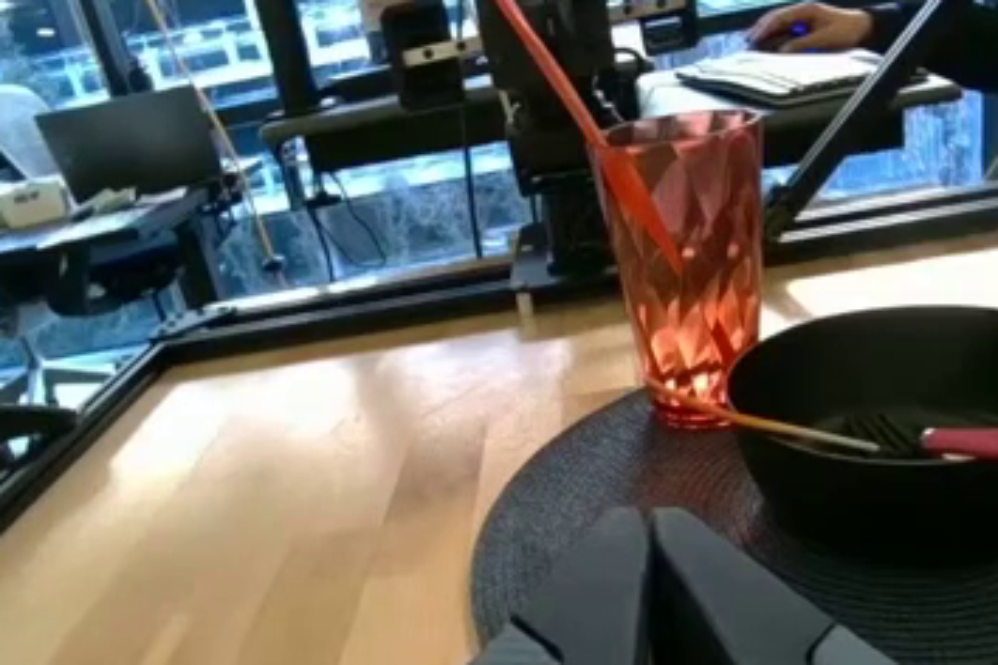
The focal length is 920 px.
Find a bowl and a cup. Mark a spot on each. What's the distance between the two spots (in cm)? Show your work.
Bowl: at (914, 364), depth ≈ 47.4 cm
Cup: at (697, 150), depth ≈ 45.5 cm
Difference in the image plane ≈ 15.7 cm
Depth difference = 47.4 - 45.5 = 1.9 cm
Straight-line distance = √(difference in the image plane² + depth difference²) = √(15.7² + 1.9²) = 15.8 cm
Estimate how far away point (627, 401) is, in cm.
57.2
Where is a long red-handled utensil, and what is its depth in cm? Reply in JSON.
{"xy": [621, 173], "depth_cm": 46.8}
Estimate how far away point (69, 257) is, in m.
2.221
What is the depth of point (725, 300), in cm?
49.4
